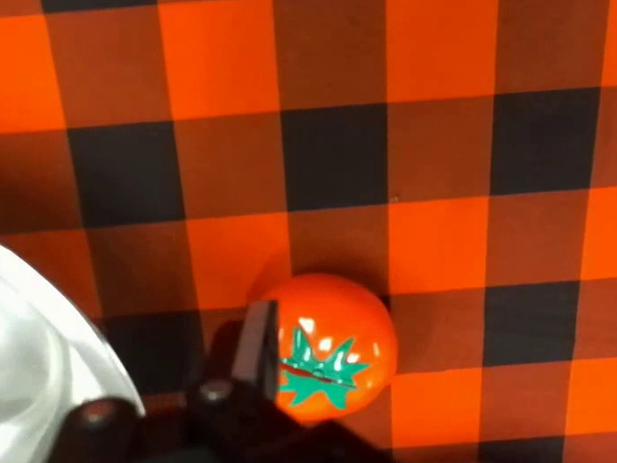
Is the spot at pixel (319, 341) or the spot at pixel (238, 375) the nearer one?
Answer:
The spot at pixel (238, 375).
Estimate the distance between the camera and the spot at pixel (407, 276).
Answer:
About 27.5cm.
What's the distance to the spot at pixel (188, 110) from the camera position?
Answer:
About 25.6cm.
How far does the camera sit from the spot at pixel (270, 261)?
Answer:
About 27.4cm.
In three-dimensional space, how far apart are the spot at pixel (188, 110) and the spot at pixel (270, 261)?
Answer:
About 6.9cm.
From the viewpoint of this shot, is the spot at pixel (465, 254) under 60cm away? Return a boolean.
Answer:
True
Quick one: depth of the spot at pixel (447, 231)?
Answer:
About 26.9cm.
